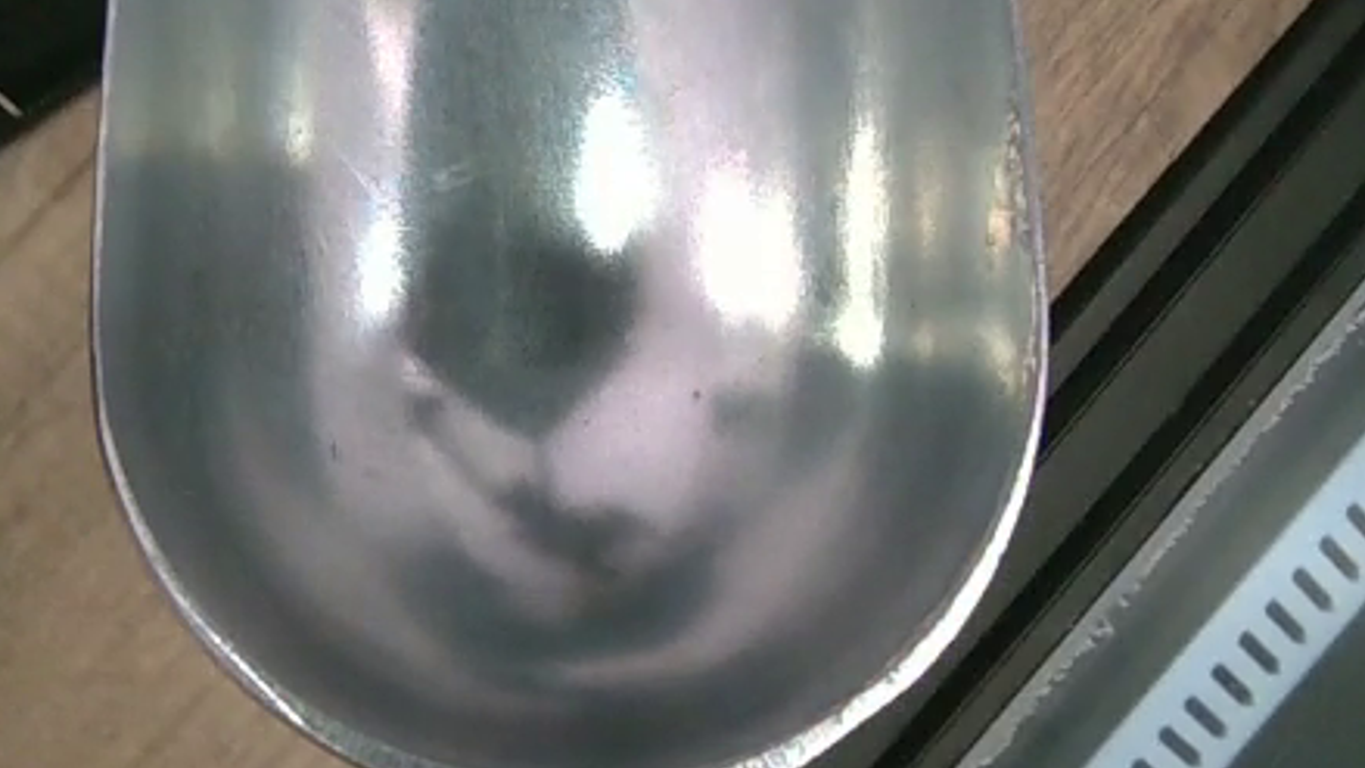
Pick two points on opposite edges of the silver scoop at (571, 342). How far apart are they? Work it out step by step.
Physical size: about 6.0 cm
Edges: (94, 342), (1043, 342)
Size in pixels = 1043 - 94 = 949 px
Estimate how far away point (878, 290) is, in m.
0.09
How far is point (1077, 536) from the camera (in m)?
0.30
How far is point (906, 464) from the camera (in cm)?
8.2
